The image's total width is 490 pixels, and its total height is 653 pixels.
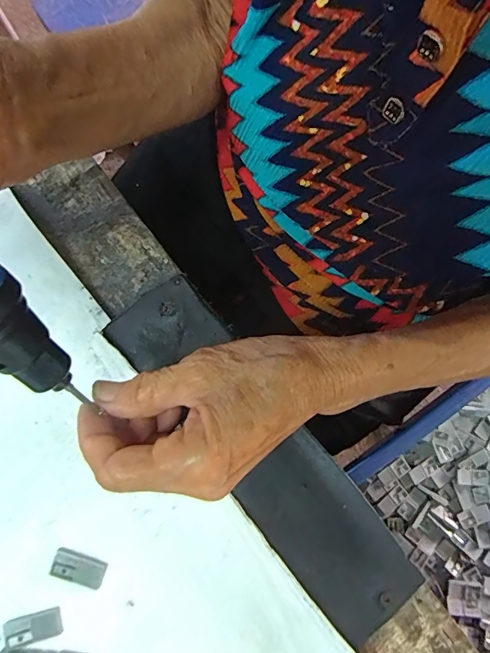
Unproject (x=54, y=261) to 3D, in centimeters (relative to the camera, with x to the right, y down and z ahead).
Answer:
(-11.6, -4.0, 26.1)

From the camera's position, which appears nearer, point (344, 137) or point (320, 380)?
point (320, 380)

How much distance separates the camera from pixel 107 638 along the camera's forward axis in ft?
0.751

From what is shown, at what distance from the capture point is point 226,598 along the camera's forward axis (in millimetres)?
230

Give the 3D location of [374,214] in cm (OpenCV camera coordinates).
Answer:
(7.4, -6.4, 24.4)

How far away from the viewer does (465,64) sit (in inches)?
6.77

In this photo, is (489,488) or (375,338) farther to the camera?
(489,488)

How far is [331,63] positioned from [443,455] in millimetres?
337

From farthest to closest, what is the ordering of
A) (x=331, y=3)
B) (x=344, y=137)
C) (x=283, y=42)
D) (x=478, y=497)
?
1. (x=478, y=497)
2. (x=344, y=137)
3. (x=283, y=42)
4. (x=331, y=3)

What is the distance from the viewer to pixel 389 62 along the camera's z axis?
0.196 m

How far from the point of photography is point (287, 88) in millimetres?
224

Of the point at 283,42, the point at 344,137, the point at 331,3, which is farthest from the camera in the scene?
the point at 344,137

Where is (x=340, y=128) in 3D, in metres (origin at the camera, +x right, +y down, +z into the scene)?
(0.052, -0.109, 0.233)

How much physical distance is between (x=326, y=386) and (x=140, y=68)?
0.582 ft

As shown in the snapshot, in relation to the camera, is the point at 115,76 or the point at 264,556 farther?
the point at 264,556

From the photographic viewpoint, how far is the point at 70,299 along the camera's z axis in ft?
0.834

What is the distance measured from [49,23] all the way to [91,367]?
102.7cm

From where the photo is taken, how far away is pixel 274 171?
26.5cm

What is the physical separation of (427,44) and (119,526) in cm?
27.6

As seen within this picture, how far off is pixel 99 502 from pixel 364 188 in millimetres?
227

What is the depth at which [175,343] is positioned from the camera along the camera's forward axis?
0.809ft

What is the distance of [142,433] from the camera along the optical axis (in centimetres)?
21.3

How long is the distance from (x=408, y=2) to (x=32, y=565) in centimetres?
32.4
